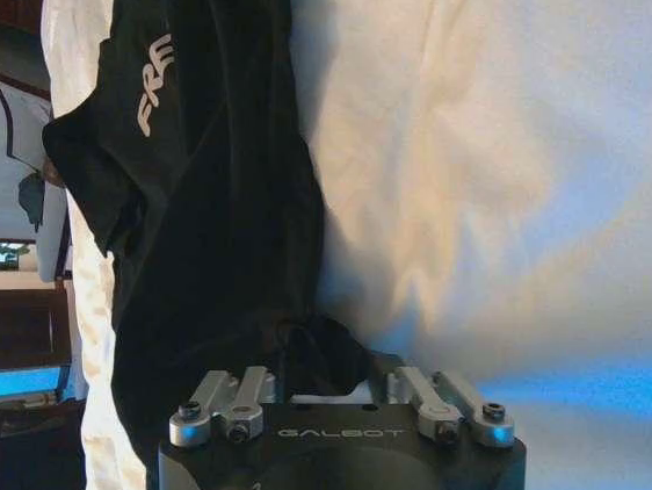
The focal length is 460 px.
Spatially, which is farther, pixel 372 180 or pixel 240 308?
pixel 240 308

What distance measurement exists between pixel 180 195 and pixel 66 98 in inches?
35.78

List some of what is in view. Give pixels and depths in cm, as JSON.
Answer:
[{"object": "clothes", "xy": [203, 174], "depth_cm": 28.2}]

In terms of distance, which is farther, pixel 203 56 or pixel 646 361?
pixel 203 56

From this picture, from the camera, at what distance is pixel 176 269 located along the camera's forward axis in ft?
0.886

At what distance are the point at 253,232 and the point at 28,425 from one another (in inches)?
130.98

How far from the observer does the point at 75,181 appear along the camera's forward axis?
0.574 metres

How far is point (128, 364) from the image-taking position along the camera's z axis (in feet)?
0.852

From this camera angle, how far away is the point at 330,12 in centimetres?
25.8

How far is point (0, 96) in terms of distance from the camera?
3.090m

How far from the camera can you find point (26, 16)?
2.507 metres

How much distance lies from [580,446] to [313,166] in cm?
18.6

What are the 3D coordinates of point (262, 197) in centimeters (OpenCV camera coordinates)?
(-3.8, -2.8, 27.3)

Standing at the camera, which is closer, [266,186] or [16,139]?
[266,186]

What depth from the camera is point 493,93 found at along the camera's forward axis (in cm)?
17.6

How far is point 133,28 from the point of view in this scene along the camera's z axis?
52.9 centimetres

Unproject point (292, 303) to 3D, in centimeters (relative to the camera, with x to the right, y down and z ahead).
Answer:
(-1.9, 3.4, 26.1)

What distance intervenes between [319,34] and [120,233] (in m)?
0.359
